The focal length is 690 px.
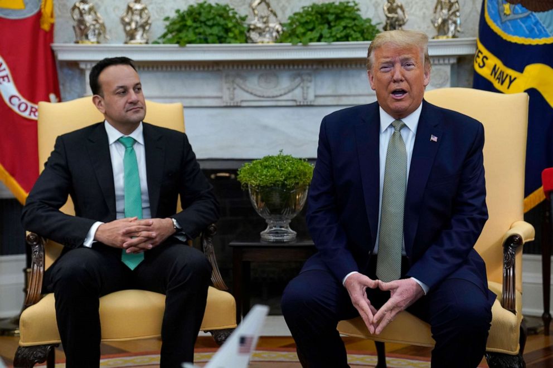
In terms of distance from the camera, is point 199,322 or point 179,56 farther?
point 179,56

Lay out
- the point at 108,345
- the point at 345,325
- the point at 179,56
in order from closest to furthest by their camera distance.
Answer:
the point at 345,325 < the point at 108,345 < the point at 179,56

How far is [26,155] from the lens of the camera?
3.71 m

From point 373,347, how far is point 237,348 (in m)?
2.34

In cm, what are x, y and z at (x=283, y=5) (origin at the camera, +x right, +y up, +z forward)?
(4, 110, 427)

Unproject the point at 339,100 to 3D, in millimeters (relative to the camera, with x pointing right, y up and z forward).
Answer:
(376, 497, 4117)

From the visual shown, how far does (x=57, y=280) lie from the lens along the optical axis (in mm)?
2150

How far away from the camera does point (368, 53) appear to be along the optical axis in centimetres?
229

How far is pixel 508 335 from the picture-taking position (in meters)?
2.00

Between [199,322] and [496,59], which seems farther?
[496,59]

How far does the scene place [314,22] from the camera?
3994 millimetres

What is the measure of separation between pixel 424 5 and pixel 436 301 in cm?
264

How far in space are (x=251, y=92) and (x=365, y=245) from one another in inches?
82.9

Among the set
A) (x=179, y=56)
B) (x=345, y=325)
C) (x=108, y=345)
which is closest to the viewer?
(x=345, y=325)

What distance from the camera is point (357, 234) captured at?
221 centimetres

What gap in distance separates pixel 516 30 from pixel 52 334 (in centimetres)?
265

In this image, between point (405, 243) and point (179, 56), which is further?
point (179, 56)

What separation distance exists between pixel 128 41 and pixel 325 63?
1.17 meters

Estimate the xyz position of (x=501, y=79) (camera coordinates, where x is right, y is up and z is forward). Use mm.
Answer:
(1162, 537, 3568)

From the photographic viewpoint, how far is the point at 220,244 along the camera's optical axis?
13.8ft

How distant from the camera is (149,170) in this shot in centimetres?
257

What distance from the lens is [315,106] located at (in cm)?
413

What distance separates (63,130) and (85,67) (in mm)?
1439
